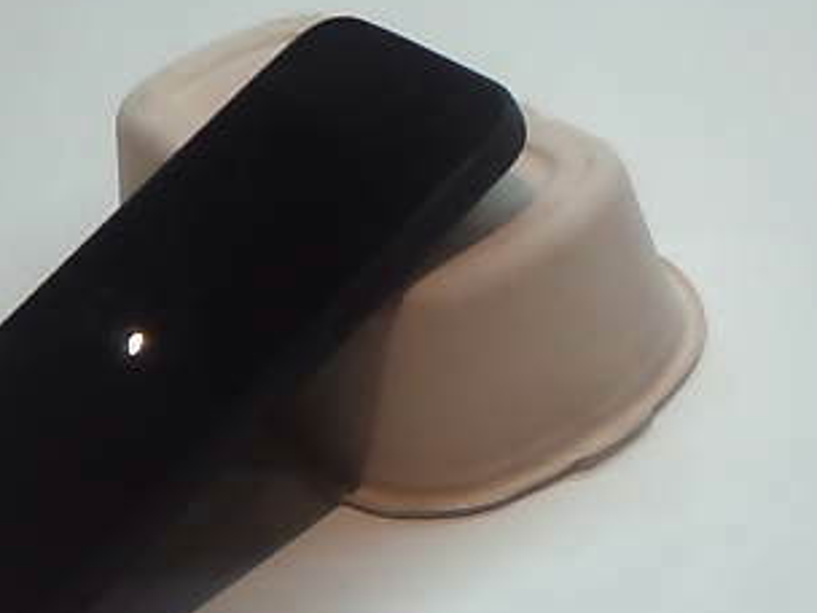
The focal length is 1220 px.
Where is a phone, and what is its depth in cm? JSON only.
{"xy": [92, 474], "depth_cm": 24.9}
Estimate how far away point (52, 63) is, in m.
0.50
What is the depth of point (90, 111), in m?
0.46
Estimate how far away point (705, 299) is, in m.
0.32
